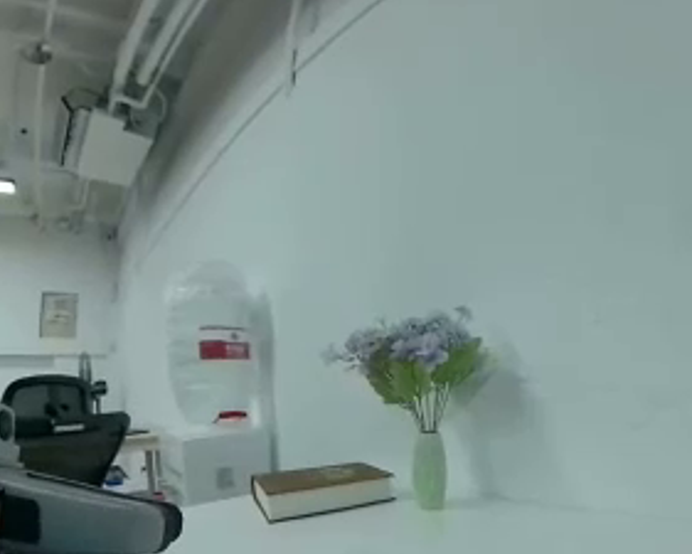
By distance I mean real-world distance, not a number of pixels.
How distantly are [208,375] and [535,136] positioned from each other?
114.0 cm

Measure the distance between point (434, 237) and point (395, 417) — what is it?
1.332ft

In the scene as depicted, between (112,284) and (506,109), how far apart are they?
6451 mm

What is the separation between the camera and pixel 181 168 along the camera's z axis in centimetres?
299.8

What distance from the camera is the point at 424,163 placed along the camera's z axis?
2.850 ft

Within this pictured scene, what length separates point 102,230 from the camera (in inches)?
228.24

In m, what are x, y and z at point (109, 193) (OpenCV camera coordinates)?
(-3.193, -1.251, 4.987)

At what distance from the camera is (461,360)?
534 millimetres

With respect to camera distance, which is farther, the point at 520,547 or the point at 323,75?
the point at 323,75

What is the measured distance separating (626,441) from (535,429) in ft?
0.498

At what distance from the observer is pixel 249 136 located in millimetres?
1849

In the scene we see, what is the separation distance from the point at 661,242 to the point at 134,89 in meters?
3.228

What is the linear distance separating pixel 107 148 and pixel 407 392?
12.852 feet

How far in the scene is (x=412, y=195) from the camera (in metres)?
0.880

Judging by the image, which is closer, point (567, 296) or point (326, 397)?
point (567, 296)

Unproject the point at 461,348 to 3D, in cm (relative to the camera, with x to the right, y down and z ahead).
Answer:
(17.2, 10.3, 53.2)

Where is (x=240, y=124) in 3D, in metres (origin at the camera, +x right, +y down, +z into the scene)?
(-0.557, -0.804, 2.008)

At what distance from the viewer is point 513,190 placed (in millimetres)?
666

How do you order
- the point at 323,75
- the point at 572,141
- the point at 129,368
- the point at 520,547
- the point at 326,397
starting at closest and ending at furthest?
the point at 520,547 → the point at 572,141 → the point at 326,397 → the point at 323,75 → the point at 129,368

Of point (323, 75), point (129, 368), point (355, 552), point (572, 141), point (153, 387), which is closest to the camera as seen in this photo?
point (355, 552)

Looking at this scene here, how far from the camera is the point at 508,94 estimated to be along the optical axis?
2.379ft

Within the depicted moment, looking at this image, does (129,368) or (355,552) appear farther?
(129,368)

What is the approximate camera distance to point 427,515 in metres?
0.491
